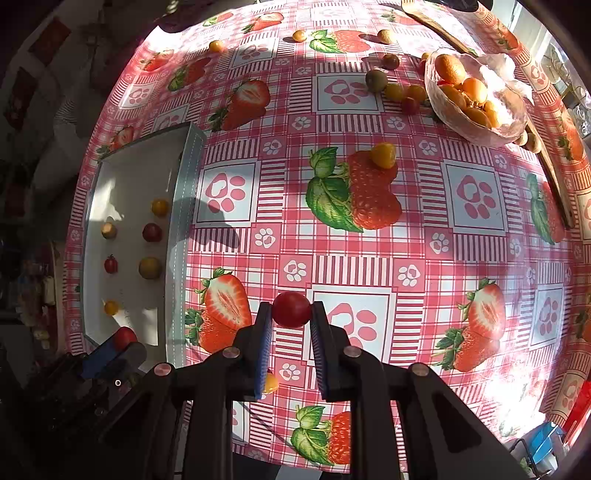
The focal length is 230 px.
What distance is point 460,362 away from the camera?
0.493 ft

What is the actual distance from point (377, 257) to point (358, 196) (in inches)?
2.22

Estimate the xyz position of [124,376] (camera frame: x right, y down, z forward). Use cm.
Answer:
(-11.9, 9.0, 11.3)

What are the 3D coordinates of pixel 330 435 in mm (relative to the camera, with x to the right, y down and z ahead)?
(41, 186, 173)

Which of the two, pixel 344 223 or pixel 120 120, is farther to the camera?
pixel 120 120

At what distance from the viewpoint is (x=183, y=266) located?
0.727 ft

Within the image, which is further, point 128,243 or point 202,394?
point 128,243

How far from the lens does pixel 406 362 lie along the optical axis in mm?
166

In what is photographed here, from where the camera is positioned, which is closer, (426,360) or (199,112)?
(426,360)

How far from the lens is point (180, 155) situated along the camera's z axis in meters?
0.247

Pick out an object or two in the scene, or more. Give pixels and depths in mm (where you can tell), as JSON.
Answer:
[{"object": "tablecloth", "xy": [406, 222], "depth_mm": 179}, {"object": "yellow fruit", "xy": [270, 383]}]

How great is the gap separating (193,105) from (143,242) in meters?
0.208

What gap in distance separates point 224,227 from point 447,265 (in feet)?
0.705

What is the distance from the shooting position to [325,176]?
0.201 metres

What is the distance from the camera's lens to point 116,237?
0.869ft

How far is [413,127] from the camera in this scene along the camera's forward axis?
0.602 feet

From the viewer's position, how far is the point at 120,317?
249mm
